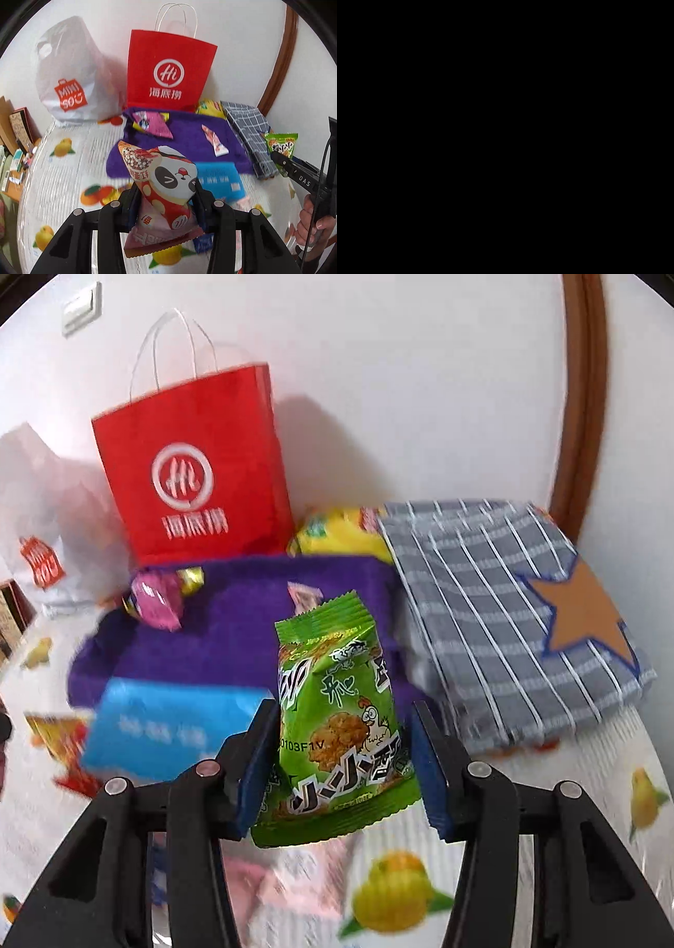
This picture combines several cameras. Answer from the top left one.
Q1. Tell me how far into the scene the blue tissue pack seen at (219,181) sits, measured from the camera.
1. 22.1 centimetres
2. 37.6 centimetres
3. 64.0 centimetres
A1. 1

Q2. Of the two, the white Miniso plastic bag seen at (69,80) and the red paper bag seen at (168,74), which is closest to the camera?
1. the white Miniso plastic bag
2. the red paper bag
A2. 1

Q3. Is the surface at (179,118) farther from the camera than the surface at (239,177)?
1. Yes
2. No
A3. 1

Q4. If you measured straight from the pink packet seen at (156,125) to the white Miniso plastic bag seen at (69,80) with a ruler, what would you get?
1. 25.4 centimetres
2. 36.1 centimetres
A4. 1

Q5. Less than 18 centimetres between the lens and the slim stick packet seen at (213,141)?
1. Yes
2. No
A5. 2

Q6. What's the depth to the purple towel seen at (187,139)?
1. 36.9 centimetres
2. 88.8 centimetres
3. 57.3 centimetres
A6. 1

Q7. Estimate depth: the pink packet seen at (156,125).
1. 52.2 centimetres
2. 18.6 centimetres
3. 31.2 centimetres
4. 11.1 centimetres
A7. 3

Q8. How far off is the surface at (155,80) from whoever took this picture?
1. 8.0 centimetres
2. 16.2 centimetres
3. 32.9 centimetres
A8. 3

